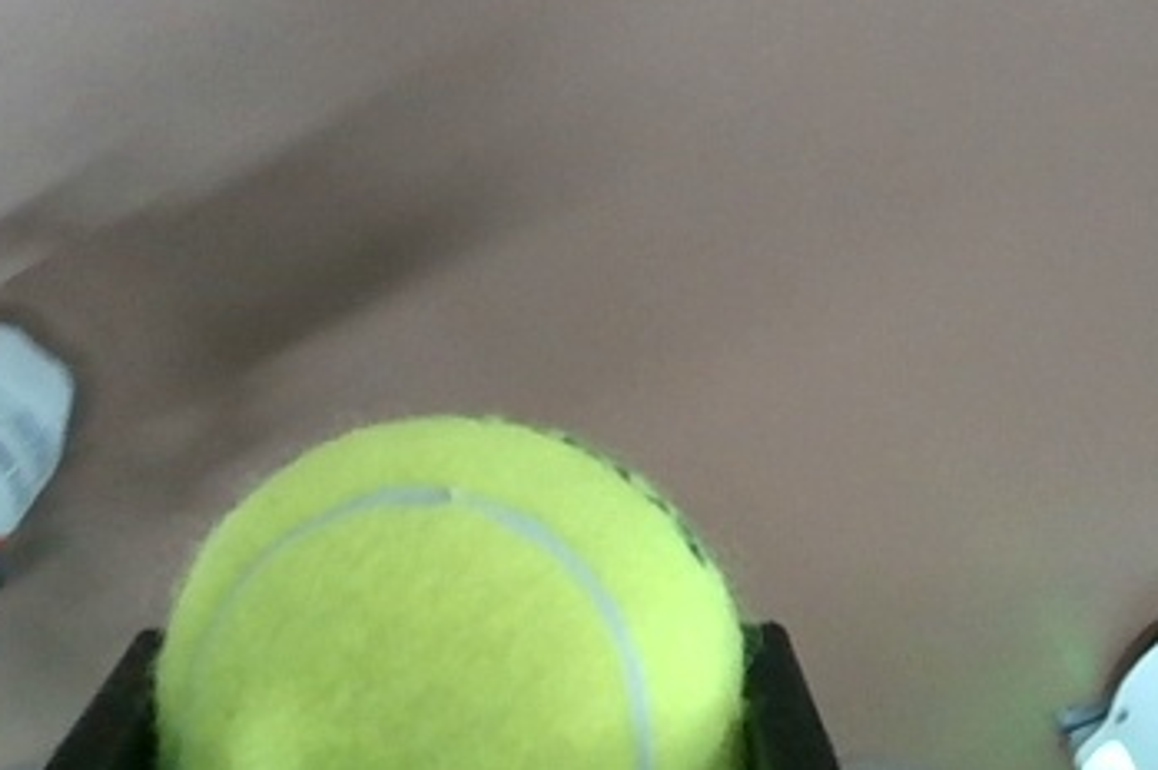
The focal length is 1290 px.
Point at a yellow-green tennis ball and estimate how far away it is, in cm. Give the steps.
Pixel: (452, 675)
Opposite edges: (160, 708), (741, 708)
Size in pixels = 741 − 160 = 581 px
Physical size ≈ 6.0 cm
Depth = focal length × physical size / size in pixels = 1290 × 6.0 / 581 = 13.3 cm
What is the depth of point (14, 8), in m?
0.478
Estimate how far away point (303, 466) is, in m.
0.143
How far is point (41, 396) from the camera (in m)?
0.484
